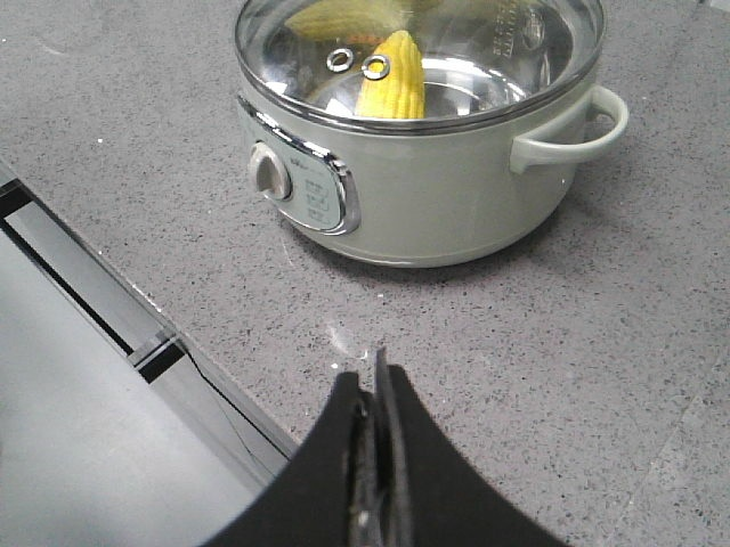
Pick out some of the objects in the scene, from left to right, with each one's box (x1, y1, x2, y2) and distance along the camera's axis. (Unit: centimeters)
1. white electric cooking pot: [235, 0, 628, 267], 30.4 cm
2. yellow corn cob: [356, 30, 425, 119], 40.1 cm

